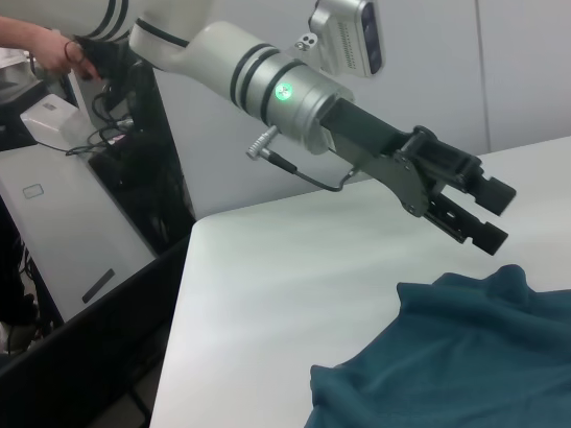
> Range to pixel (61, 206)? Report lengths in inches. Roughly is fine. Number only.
77
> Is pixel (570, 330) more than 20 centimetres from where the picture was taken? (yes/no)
yes
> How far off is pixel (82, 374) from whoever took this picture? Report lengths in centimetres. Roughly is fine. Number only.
75
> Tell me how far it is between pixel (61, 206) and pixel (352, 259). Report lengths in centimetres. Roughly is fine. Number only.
151
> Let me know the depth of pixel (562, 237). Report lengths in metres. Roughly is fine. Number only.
0.57
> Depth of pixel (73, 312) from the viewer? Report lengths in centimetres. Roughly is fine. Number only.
211
